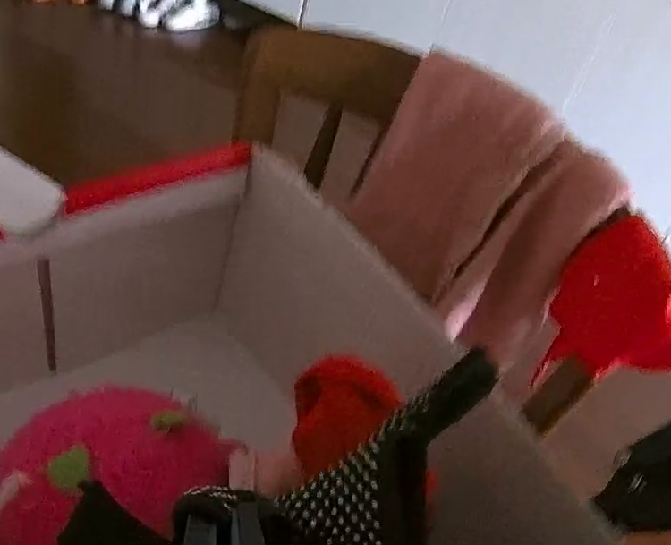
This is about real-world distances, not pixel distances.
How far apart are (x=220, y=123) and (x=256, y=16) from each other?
523 mm

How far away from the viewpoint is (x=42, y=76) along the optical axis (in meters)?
1.81

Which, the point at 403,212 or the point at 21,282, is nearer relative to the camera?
the point at 21,282

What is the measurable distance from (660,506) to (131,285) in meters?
0.24

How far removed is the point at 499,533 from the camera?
0.795 feet

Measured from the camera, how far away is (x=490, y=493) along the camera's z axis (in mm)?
244

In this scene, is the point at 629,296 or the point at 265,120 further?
the point at 265,120

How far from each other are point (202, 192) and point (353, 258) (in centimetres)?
7.8

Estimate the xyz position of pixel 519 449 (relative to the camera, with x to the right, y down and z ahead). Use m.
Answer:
(0.068, 0.061, 0.229)

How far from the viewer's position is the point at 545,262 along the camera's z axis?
550mm

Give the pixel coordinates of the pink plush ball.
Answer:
(101,471)

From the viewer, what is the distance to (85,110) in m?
1.73

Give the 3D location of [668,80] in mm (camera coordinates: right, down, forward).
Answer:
(824, -483, 1449)

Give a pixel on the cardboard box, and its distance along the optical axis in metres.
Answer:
(137, 292), 0.308 metres

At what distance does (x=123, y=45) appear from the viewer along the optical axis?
6.692ft

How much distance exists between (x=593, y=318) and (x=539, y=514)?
1.056ft

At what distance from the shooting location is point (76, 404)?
0.21 m

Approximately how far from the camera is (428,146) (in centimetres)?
58.6

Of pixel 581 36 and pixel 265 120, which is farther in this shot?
pixel 581 36
